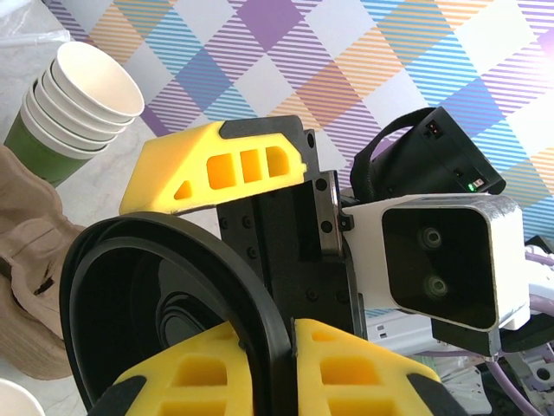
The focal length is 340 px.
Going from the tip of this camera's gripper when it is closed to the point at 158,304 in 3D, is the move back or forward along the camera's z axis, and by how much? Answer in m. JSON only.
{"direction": "forward", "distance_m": 0.020}

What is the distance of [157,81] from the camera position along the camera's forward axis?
69.6 cm

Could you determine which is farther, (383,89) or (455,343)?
(383,89)

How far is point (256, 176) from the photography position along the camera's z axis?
118 mm

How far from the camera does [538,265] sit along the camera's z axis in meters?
0.342

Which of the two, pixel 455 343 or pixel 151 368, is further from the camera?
pixel 455 343

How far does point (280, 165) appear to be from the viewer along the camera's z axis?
4.99 inches

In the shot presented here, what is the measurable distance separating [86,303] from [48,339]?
0.187 metres

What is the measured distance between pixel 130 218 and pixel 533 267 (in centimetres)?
39.2

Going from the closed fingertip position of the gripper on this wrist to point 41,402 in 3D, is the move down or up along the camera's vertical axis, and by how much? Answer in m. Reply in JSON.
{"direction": "down", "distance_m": 0.138}

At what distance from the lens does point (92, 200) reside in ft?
1.509

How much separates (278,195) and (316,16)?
21.53 inches

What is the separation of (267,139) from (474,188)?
0.129 metres

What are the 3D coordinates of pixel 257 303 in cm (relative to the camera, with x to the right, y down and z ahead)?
(-0.3, 1.9, 6.9)

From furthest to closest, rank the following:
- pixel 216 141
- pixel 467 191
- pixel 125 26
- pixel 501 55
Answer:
pixel 125 26, pixel 501 55, pixel 467 191, pixel 216 141

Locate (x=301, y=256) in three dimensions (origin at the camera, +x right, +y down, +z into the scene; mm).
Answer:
(14, 22, 159)

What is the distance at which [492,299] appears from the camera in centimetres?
10.7

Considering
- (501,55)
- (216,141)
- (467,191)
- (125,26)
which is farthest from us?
(125,26)

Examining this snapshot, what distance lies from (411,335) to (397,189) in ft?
0.962

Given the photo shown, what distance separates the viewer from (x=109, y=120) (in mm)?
329

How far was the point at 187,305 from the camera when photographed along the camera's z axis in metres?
0.104

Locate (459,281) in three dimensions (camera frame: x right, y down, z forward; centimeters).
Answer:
(6.4, 2.5, 11.6)

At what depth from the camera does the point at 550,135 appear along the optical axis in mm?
585

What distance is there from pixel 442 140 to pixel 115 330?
0.590ft

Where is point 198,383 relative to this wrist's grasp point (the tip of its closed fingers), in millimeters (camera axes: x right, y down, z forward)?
(-16, 1, -23)

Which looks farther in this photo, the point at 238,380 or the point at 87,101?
the point at 87,101

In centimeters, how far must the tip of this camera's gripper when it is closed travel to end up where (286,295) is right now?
7.4
